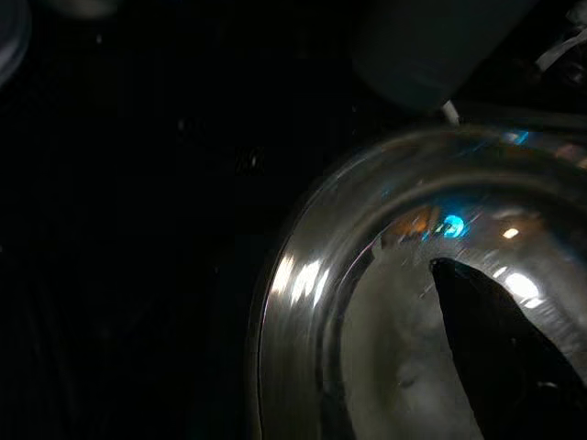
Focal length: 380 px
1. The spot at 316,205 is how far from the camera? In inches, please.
5.1 in
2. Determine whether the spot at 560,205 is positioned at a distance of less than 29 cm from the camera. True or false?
true
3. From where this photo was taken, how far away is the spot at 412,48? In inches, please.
11.5 in
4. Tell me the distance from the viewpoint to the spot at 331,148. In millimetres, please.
275 mm
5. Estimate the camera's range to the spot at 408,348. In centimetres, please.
13.3 cm
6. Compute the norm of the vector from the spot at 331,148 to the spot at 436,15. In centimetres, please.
12.2 cm
